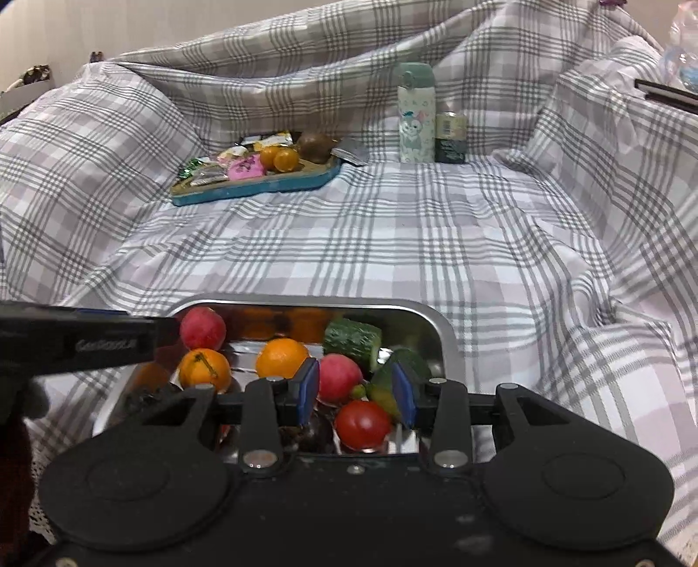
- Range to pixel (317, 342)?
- 26.5 cm.
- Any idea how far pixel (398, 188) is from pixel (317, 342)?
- 27.9 cm.
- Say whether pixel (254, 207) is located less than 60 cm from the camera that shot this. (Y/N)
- Y.
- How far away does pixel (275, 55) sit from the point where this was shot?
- 51.4 cm.
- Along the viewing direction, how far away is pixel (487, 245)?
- 31.9 cm.
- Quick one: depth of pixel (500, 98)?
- 46.1 cm.
